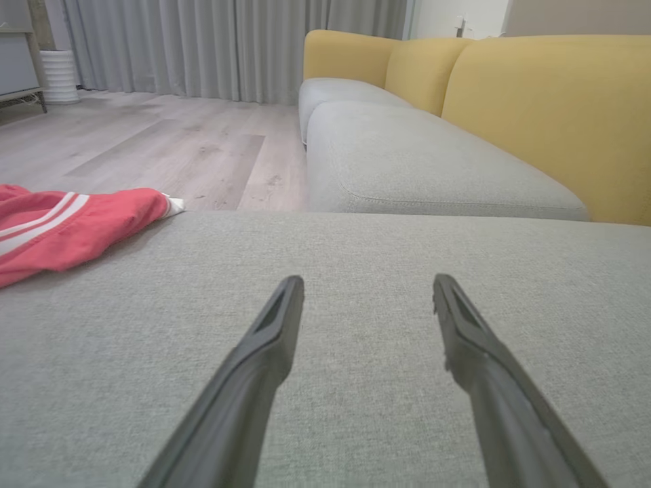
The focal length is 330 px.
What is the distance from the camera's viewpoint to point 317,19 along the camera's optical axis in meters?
3.18

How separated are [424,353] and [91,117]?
2.84 m

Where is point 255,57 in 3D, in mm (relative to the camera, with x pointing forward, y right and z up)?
(3304, -654, 1778)

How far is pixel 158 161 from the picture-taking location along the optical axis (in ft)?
5.52

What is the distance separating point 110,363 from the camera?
7.85 inches

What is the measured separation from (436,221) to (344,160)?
1.164ft

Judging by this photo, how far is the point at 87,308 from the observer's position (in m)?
0.24

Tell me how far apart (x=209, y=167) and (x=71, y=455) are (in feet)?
5.38

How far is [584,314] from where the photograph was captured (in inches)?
9.46

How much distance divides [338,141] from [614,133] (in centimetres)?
61.4

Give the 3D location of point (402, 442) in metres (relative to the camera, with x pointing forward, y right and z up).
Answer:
(0.159, 0.039, -0.101)

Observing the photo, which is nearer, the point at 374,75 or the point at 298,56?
the point at 374,75

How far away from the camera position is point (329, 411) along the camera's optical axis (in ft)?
0.57

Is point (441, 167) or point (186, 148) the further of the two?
point (186, 148)

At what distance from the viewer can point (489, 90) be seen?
44.36 inches

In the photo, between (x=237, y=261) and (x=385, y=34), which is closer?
(x=237, y=261)

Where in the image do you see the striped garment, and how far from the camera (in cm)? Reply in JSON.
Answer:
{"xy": [35, 231], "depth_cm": 27.2}

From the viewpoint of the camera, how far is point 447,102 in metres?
1.47
